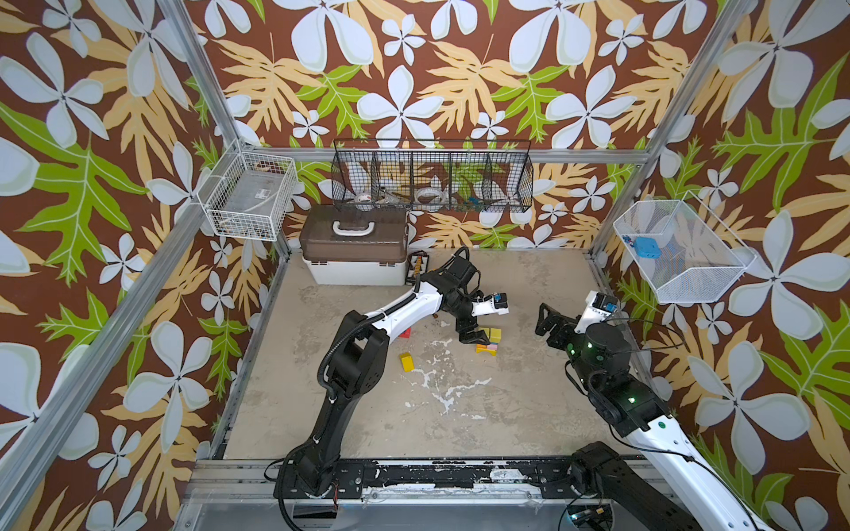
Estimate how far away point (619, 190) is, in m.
1.063
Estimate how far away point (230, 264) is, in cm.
92.5
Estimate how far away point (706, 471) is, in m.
0.450
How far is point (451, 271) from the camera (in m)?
0.776
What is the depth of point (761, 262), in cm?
63.7
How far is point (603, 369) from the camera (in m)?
0.544
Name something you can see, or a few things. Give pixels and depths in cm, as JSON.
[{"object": "aluminium corner frame post", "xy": [651, 151], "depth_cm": 93.5}, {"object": "yellow wooden block", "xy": [407, 359], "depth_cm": 93.2}, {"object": "blue object in basket", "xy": [647, 247], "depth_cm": 87.2}, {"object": "black base rail", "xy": [551, 477], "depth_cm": 75.5}]
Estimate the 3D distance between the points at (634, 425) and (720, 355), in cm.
42.0
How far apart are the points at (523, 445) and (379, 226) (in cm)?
72.7
